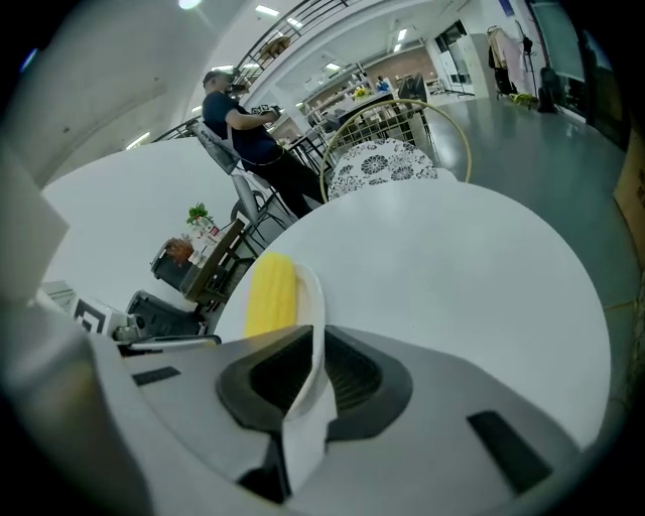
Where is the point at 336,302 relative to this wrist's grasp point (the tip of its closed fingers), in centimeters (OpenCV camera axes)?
(2.3, 0.0, 5.7)

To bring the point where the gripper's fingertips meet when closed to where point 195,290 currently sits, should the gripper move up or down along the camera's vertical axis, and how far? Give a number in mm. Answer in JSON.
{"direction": "down", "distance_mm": 157}

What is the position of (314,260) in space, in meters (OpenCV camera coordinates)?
(-0.010, 0.008, 0.222)

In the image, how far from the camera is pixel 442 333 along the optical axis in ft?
0.294

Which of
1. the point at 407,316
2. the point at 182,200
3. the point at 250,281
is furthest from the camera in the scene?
the point at 182,200

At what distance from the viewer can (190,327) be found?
157.2cm

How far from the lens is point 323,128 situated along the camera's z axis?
3.541m

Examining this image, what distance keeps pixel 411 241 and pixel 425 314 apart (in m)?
0.079

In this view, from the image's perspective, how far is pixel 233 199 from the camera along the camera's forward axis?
8.626 feet

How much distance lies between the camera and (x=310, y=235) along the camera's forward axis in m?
0.261

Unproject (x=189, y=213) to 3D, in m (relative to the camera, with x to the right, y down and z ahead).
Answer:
(-1.033, -0.330, 0.959)

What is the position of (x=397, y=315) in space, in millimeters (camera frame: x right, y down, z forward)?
(66, 53, 119)

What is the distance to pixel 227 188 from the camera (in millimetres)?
2564

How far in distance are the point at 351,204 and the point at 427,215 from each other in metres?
0.125

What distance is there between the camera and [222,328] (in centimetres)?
24.8

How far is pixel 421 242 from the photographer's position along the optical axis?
142 mm

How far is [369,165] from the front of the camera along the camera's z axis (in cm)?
55.0

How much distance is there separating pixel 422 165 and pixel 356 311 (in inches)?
22.23

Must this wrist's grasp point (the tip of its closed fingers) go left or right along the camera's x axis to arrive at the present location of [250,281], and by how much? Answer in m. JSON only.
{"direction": "left", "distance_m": 0.136}

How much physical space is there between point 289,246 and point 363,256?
150mm

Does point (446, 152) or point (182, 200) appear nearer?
point (446, 152)

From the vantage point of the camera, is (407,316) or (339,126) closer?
(407,316)

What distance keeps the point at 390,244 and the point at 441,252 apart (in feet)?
0.183

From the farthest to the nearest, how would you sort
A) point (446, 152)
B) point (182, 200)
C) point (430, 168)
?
1. point (182, 200)
2. point (446, 152)
3. point (430, 168)

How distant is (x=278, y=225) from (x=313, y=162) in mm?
1212

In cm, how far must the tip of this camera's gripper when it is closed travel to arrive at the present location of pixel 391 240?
12.7

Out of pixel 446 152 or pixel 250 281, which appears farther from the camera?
pixel 446 152
